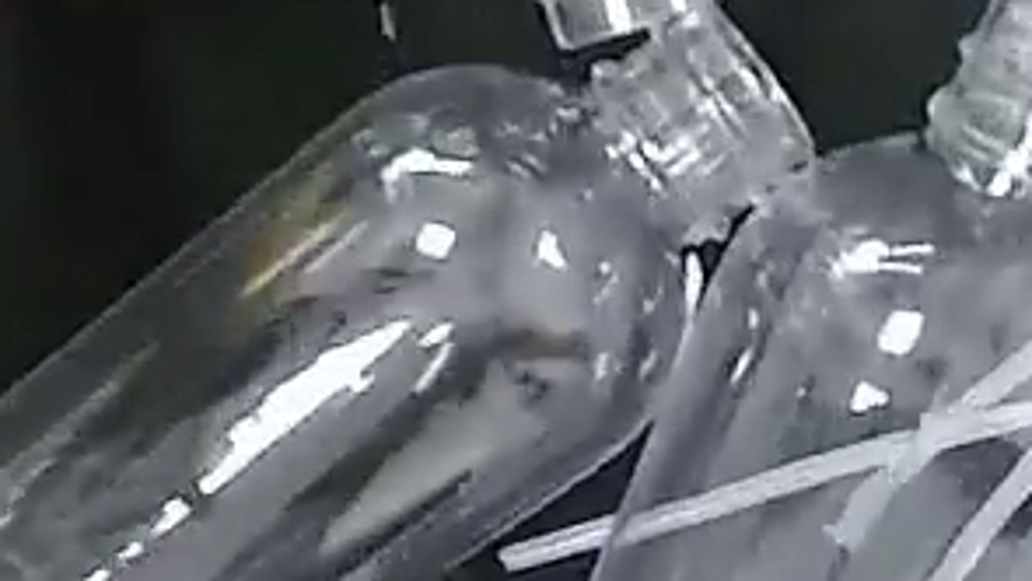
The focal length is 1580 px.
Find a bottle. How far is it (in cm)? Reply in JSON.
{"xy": [428, 323], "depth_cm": 16.2}
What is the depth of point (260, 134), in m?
0.175
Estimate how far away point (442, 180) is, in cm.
16.0
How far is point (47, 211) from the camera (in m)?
0.181
